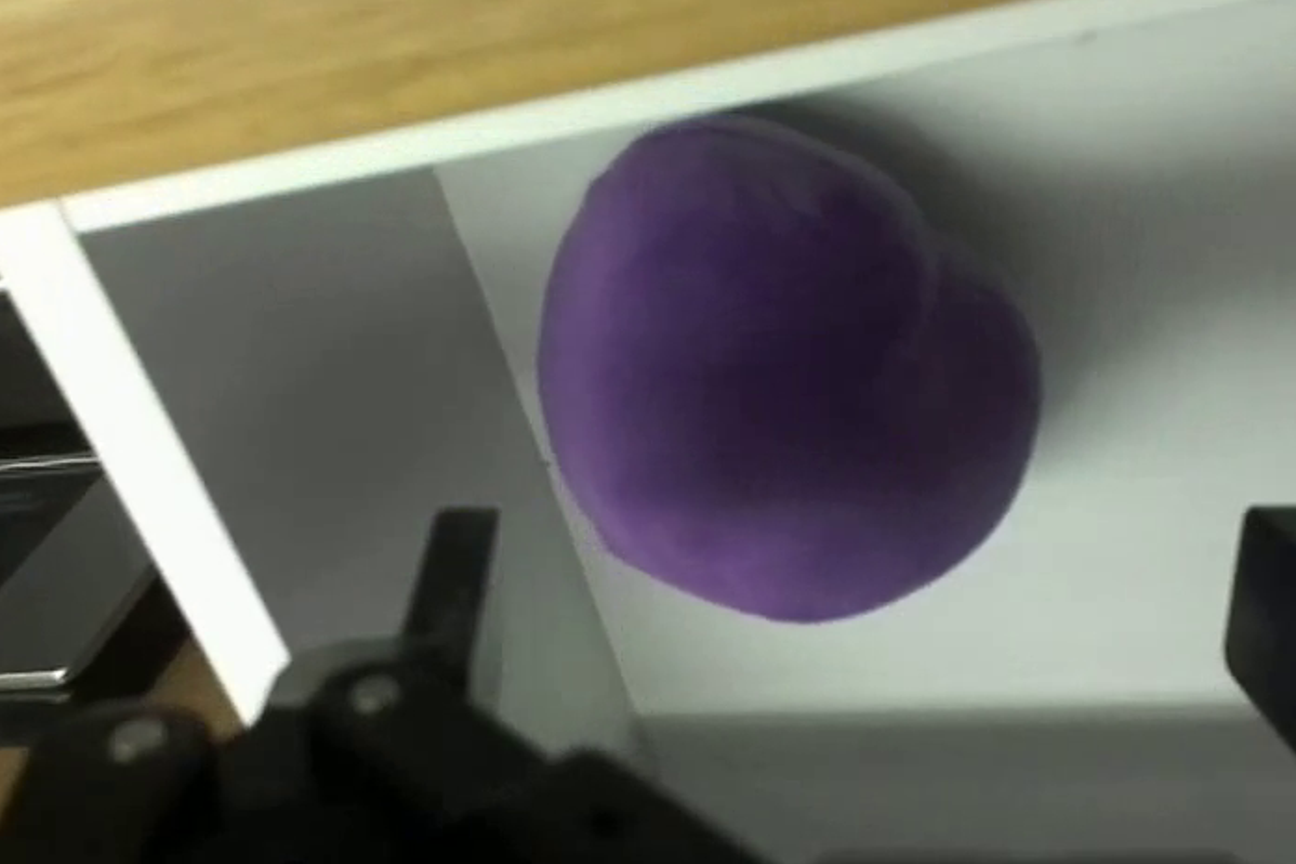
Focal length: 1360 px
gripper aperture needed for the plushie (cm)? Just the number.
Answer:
8
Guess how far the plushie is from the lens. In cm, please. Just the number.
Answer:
18
